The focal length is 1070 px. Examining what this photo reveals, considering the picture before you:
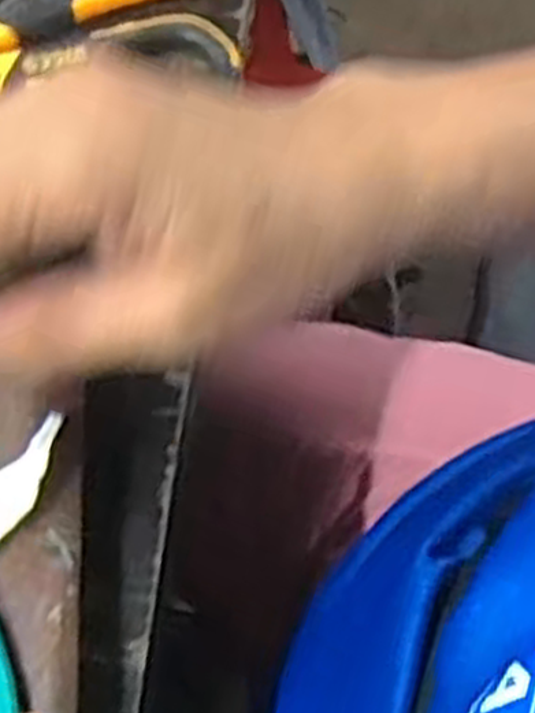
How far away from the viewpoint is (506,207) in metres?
0.28

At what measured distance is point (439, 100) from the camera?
0.28 meters

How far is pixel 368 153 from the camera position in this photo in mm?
261

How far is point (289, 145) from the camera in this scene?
0.26 m

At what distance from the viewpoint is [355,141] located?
26.2cm

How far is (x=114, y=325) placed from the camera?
24.3cm

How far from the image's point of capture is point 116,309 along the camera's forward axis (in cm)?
24.2

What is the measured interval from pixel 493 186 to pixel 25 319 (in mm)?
121

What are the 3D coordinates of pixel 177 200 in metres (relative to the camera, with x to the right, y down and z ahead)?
(-0.020, -0.034, 0.232)

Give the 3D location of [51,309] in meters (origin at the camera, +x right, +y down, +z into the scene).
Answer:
(-0.050, -0.011, 0.242)

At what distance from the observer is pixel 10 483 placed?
312mm

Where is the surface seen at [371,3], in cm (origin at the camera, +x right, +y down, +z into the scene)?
(12.2, -42.0, 129.0)

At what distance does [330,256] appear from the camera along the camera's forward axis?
25.5 centimetres
